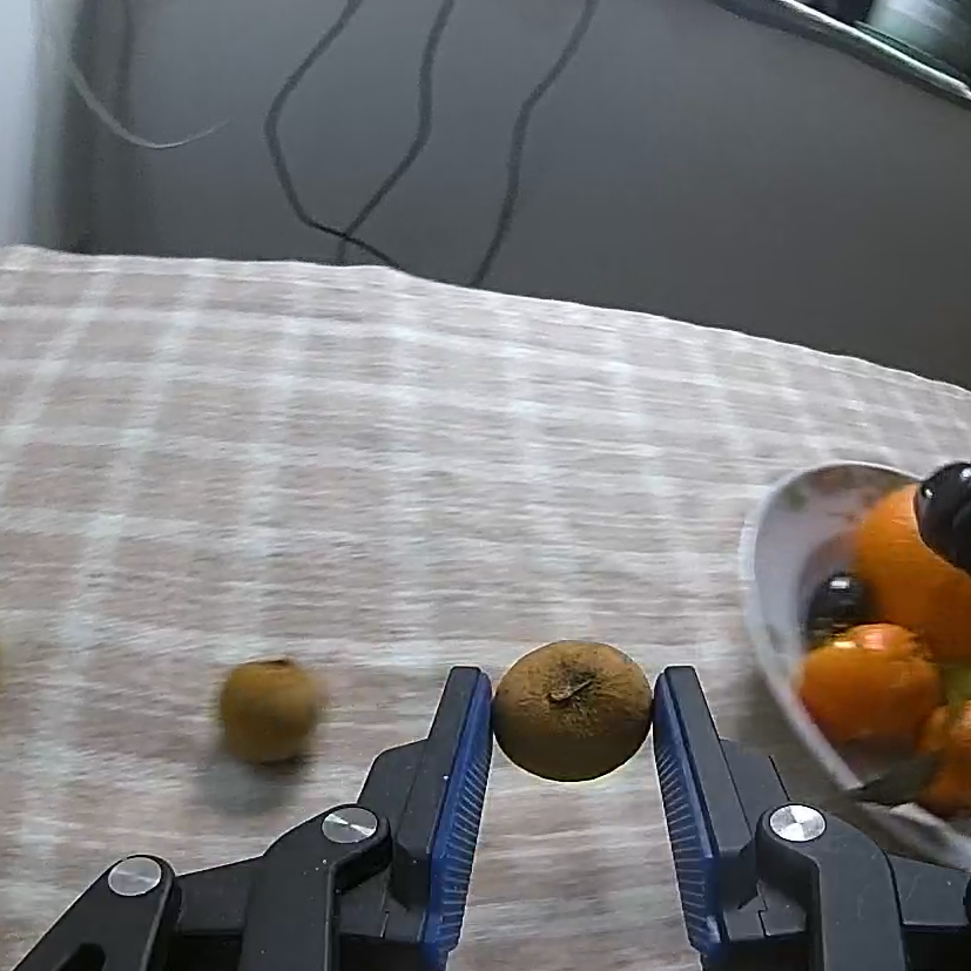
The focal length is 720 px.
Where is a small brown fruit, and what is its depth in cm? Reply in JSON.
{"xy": [571, 715], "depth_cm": 11.5}
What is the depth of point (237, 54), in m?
0.435
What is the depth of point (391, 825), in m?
0.081
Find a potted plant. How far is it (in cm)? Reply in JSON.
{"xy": [955, 5], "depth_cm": 53.7}
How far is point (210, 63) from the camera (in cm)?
43.7
